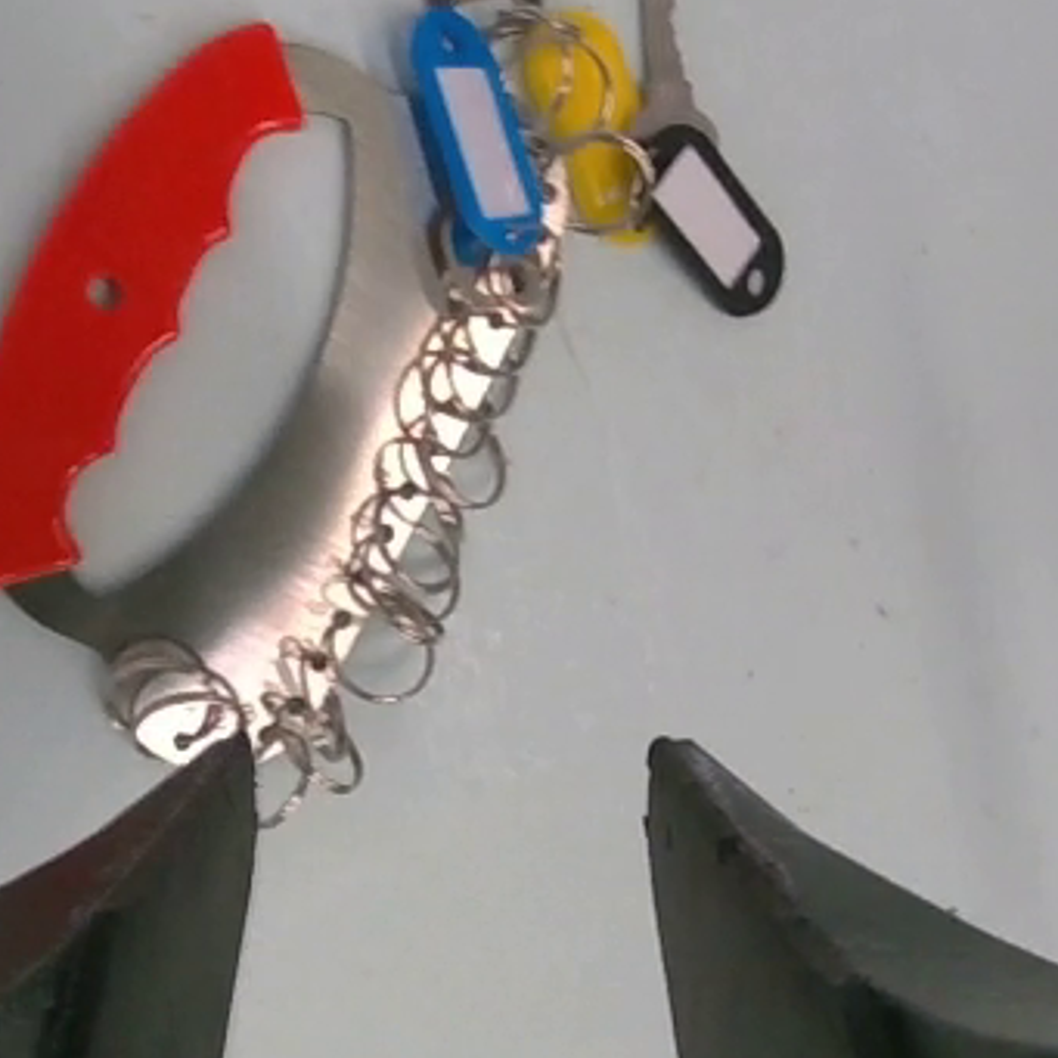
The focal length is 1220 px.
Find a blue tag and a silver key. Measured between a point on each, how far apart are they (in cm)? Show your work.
Blue tag: pixel (473, 141), depth ~ 23.9 cm
Silver key: pixel (668, 88), depth ~ 26.0 cm
Offset across the image ~ 4.7 cm
Depth offset = 26.0 - 23.9 = 2.1 cm
Total distance = sqrt(offset across the image**2 + depth offset**2) = sqrt(4.7**2 + 2.1**2) = 5.1 cm
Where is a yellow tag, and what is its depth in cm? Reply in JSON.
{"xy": [584, 94], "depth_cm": 25.2}
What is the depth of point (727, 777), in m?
0.13
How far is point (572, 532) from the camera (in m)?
0.27
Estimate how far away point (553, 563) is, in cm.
27.1
